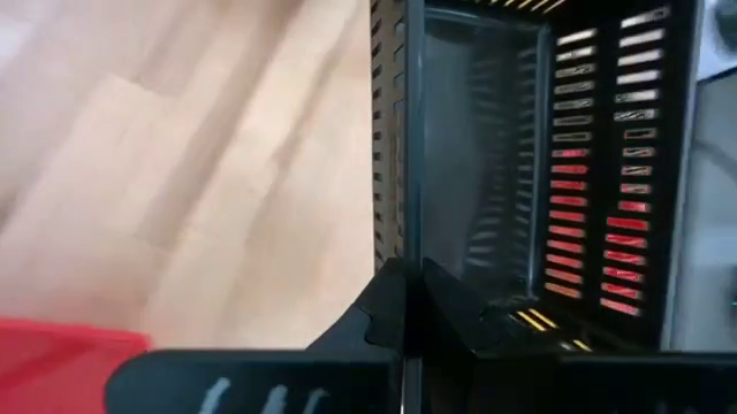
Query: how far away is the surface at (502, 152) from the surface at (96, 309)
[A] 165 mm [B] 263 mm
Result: [B]
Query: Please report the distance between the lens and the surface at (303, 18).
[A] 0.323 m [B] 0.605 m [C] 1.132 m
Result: [A]
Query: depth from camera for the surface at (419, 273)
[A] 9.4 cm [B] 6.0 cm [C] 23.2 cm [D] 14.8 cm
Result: [A]
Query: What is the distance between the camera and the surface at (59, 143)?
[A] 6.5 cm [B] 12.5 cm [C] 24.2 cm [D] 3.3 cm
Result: [C]
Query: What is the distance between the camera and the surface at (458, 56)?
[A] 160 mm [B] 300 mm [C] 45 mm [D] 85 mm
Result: [A]
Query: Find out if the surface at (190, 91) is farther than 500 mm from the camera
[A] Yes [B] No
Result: [B]
